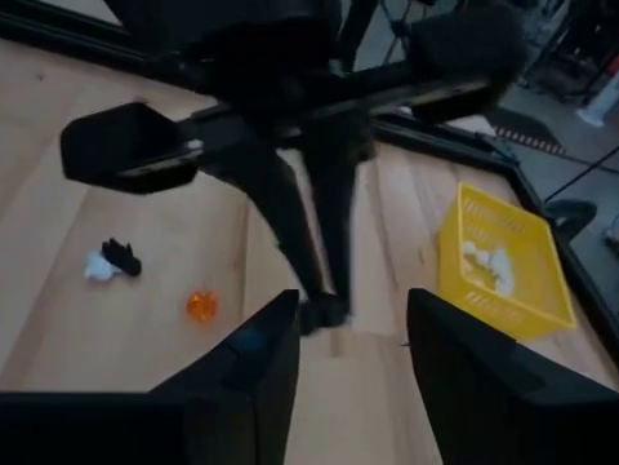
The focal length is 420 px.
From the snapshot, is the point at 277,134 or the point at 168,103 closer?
the point at 277,134

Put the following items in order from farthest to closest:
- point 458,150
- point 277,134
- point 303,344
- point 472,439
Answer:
point 458,150, point 303,344, point 277,134, point 472,439

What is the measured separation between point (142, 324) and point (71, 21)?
399 mm

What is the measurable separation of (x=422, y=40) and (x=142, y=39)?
95mm

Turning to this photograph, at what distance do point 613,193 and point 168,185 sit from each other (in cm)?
336.2

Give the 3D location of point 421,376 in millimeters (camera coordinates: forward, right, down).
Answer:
(93, 25, 32)

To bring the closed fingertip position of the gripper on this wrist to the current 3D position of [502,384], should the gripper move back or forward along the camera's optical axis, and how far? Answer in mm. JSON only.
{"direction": "back", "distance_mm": 48}

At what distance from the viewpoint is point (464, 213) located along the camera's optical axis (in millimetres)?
470

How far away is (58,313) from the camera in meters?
0.273

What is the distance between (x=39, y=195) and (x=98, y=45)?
23.2 centimetres

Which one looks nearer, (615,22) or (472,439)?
(472,439)

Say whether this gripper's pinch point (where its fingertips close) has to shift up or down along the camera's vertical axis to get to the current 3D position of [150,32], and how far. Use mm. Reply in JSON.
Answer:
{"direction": "up", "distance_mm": 79}

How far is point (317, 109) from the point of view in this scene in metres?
0.171

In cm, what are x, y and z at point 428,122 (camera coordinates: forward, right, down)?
(20.2, 5.8, -5.3)

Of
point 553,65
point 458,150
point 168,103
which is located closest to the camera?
point 168,103

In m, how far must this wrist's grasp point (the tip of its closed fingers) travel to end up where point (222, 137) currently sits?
0.097

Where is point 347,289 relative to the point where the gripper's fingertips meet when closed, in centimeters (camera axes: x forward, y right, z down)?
(6.5, 0.5, 0.5)

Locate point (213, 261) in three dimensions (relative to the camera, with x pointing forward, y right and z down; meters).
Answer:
(0.345, -0.079, 0.024)

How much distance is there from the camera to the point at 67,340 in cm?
26.4

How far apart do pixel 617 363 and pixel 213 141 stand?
46.7 centimetres

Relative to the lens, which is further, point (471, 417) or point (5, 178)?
point (5, 178)

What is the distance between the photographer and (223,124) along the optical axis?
0.566 ft

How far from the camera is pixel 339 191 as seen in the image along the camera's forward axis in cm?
16.9

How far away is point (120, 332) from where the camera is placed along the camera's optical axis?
0.278m

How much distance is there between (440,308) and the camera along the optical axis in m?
0.092

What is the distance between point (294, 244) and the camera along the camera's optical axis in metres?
0.174

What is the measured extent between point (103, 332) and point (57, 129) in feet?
0.718
